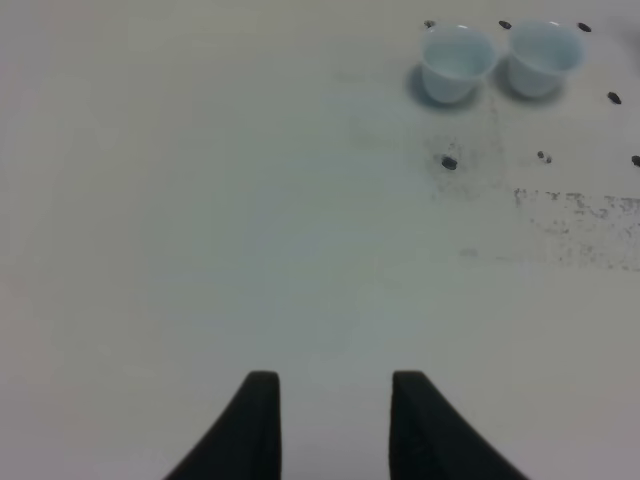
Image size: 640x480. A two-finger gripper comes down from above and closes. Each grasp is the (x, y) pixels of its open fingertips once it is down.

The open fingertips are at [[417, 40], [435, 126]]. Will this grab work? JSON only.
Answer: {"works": true}

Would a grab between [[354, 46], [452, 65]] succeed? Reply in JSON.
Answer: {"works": false, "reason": "finger_hits_object"}

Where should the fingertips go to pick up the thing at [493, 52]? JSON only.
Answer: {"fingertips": [[399, 63], [498, 94]]}

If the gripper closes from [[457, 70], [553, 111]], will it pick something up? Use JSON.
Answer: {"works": false, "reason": "blocked"}

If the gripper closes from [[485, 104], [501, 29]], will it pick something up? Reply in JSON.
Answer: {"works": false, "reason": "slips"}

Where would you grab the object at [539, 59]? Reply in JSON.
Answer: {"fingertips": [[486, 52], [583, 93]]}

